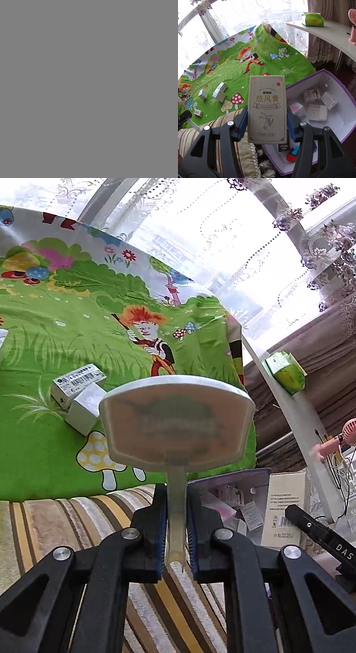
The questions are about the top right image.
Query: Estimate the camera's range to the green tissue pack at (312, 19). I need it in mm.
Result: 308 millimeters.
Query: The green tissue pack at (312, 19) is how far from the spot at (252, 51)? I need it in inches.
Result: 17.1 inches.
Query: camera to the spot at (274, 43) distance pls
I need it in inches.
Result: 14.5 inches.
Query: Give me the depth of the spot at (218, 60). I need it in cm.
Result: 56.2 centimeters.
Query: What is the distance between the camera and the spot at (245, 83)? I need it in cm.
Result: 34.5 centimeters.
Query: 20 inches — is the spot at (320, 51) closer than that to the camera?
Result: No.
